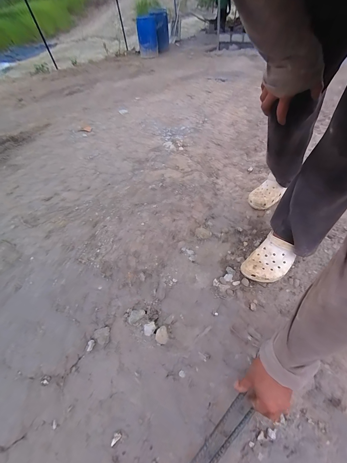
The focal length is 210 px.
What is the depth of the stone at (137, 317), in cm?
62.4
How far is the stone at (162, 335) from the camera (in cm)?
58.7
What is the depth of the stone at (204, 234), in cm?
82.4
